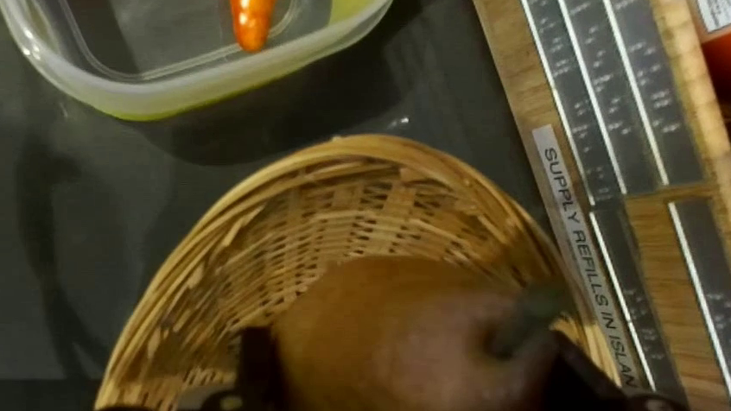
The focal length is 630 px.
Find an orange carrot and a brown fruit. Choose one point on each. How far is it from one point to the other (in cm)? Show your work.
Orange carrot: pixel (251, 27), depth ≈ 21.1 cm
Brown fruit: pixel (421, 407), depth ≈ 12.0 cm
Gap in the image plane ≈ 11.7 cm
Depth gap = 21.1 − 12.0 = 9.1 cm
Total distance = √(gap in the image plane² + depth gap²) = √(11.7² + 9.1²) = 14.8 cm
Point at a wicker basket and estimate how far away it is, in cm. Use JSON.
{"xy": [367, 195], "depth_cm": 19.1}
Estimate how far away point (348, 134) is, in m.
0.244
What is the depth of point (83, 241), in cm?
22.5
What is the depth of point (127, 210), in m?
0.228
